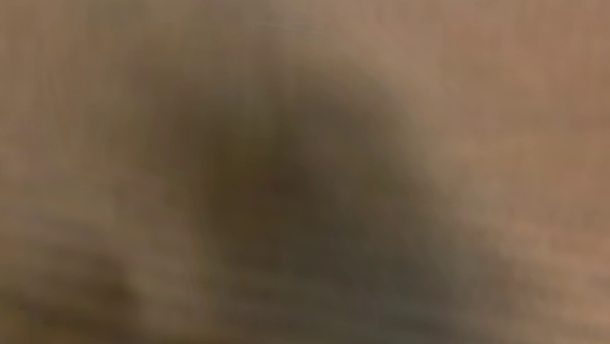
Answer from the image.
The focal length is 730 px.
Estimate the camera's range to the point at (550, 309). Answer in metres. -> 0.20m
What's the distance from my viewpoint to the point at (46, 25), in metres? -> 0.21m
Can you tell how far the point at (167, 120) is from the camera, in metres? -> 0.20m
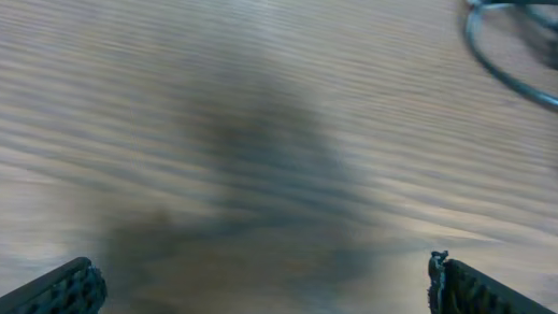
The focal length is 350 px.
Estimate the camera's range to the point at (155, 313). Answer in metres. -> 0.15m
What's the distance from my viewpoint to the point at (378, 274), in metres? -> 0.17m
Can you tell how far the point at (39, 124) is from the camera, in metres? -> 0.17m
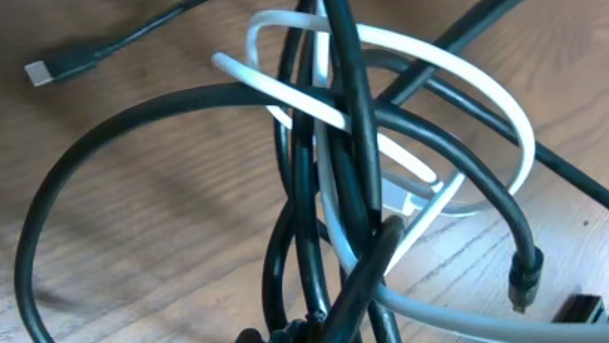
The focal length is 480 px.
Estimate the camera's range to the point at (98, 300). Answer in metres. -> 0.19m
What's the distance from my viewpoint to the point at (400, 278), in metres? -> 0.30m
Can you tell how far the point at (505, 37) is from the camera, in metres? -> 0.42m
